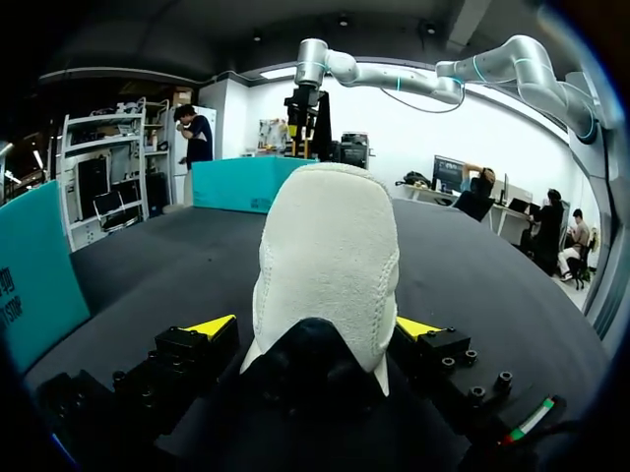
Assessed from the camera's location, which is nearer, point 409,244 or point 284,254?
point 284,254

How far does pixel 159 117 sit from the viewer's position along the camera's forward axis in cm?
202.9

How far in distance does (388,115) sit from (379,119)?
0.156 m

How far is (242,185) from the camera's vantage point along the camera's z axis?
1.590 ft

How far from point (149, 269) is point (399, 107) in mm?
3374

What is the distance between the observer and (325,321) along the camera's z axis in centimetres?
6.0

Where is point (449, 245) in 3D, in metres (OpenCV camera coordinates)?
(0.276, 0.009, 0.357)

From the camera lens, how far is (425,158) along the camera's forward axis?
2593 mm

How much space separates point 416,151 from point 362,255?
3.244 metres

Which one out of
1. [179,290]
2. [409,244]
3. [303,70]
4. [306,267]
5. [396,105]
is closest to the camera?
[306,267]

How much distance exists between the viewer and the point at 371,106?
2581 millimetres

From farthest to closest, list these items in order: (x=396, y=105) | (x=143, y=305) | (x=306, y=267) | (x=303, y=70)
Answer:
(x=396, y=105) → (x=303, y=70) → (x=143, y=305) → (x=306, y=267)

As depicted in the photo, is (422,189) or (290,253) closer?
(290,253)

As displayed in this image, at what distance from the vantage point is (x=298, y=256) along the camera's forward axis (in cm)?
6.3

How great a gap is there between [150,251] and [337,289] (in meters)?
0.338

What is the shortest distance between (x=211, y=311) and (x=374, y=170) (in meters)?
3.118

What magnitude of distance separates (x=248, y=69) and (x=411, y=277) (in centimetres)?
401.7

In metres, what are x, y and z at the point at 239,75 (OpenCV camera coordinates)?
(-1.332, -3.006, 2.699)

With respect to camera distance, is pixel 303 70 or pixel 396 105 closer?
pixel 303 70

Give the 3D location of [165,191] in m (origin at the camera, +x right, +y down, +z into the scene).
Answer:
(-2.087, -0.705, 2.349)

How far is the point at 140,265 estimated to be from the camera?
219mm

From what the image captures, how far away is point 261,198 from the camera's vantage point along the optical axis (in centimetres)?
48.0

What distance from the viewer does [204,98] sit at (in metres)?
2.710
